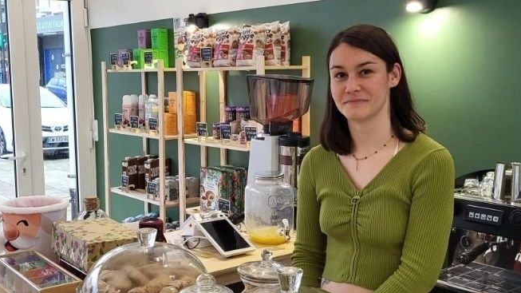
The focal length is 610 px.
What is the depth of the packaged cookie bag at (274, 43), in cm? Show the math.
Edges: (274, 22), (272, 65)
Actual span ~ 22.9 cm
Span in the image = sqrt((274 - 272)**2 + (65 - 22)**2) = 43 px
Depth = focal length * actual span / span in the image = 610 * 22.9 / 43 = 324.9 cm
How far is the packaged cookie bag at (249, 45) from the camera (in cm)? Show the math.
Edges: (254, 25), (248, 66)
Actual span ~ 22.3 cm
Span in the image = sqrt((254 - 248)**2 + (66 - 25)**2) = 41 px
Depth = focal length * actual span / span in the image = 610 * 22.3 / 41 = 331.8 cm
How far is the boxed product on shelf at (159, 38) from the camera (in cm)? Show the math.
Edges: (159, 27), (159, 49)
Actual span ~ 14.8 cm
Span in the image = 49 - 27 = 22 px
Depth = focal length * actual span / span in the image = 610 * 14.8 / 22 = 410.4 cm
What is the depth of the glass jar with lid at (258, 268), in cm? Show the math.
Edges: (244, 289), (282, 264)
Actual span ~ 11.5 cm
Span in the image = sqrt((282 - 244)**2 + (289 - 264)**2) = 45 px
Depth = focal length * actual span / span in the image = 610 * 11.5 / 45 = 155.9 cm
